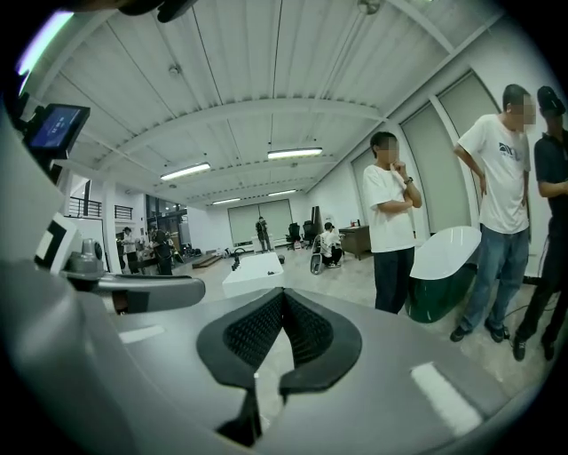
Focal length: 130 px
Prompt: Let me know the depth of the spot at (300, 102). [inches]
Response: 59.2

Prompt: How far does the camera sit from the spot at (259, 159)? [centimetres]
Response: 312.4

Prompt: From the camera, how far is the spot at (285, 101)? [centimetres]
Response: 147.5

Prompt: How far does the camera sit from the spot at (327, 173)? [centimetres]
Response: 437.6

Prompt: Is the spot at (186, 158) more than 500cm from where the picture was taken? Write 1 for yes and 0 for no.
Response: 0

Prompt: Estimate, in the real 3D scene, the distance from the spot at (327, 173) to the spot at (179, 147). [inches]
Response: 166.9

